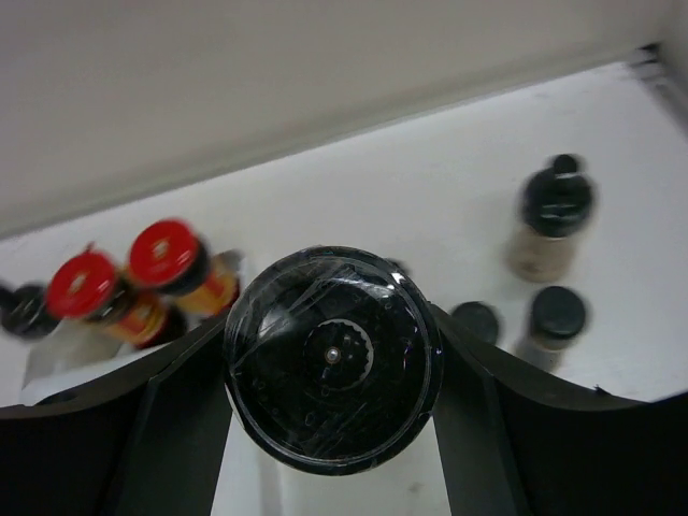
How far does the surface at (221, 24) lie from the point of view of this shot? about 0.435m
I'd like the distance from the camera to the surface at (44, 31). about 0.415m
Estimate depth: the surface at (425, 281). about 0.449m
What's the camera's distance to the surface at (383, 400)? about 0.107m
